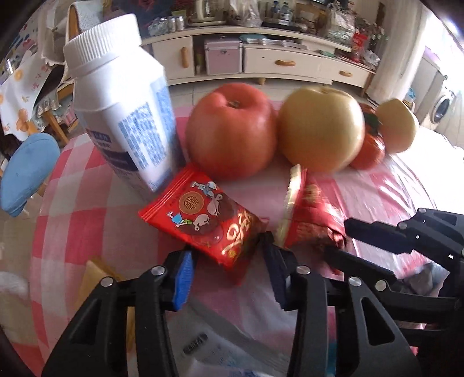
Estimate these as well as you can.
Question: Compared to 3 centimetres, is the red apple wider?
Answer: Yes.

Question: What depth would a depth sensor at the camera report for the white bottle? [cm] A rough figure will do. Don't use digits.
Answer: Seven centimetres.

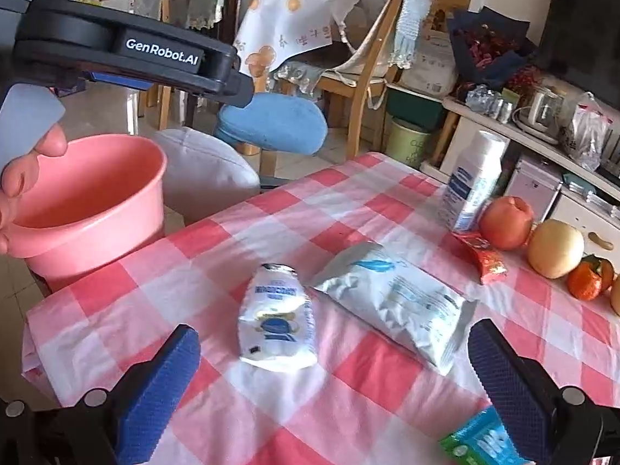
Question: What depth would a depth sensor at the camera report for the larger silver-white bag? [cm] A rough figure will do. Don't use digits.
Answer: Twenty-eight centimetres.

